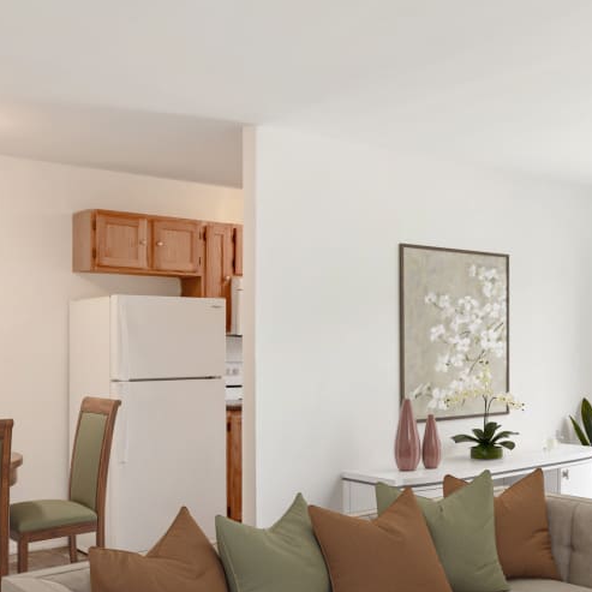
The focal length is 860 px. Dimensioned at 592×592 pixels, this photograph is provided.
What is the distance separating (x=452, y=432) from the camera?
18.7 feet

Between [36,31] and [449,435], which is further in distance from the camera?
[449,435]

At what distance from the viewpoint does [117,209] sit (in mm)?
6174

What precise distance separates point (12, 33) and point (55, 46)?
182 mm

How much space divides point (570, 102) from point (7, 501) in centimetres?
327

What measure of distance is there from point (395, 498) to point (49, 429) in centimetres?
332

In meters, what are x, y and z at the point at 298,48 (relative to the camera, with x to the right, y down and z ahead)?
(0.01, -0.98, 3.54)

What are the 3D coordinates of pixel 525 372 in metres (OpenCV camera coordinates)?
(1.67, 0.56, 6.17)

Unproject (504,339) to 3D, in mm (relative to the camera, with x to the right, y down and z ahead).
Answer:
(1476, 309, 6006)

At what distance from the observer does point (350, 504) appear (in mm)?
4919

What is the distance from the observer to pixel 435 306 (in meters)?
5.60

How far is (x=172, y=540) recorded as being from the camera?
2499 mm

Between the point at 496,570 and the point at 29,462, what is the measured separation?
3566 millimetres

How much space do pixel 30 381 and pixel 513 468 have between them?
3.15 m

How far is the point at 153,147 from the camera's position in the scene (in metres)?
5.29

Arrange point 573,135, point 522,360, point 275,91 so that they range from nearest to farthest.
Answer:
point 275,91 → point 573,135 → point 522,360

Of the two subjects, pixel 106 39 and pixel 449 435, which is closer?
pixel 106 39

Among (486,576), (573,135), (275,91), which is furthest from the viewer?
(573,135)

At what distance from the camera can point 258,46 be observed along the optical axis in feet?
11.5

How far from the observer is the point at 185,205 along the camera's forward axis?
21.4 feet

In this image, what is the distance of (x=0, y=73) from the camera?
12.7ft

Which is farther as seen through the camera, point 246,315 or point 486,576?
point 246,315

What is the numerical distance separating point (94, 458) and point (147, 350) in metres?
0.94
